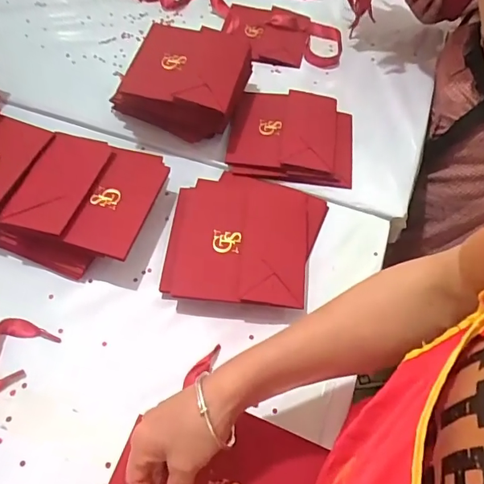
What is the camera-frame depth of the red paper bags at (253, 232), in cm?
52.0
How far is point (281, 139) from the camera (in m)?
0.60
